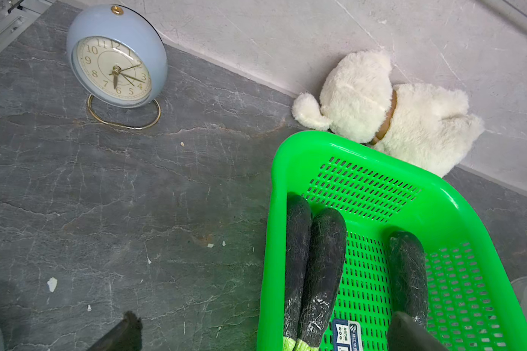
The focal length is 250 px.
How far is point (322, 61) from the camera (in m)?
0.419
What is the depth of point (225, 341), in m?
0.229
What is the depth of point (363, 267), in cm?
31.5
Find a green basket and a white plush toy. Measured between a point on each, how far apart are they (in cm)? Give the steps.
Green basket: pixel (387, 195), depth ~ 31.5 cm
White plush toy: pixel (415, 121), depth ~ 37.3 cm
Difference across the image ~ 12.1 cm
Depth difference = 37.3 - 31.5 = 5.8 cm
Distance = sqrt(difference across the image**2 + depth difference**2) = sqrt(12.1**2 + 5.8**2) = 13.4 cm
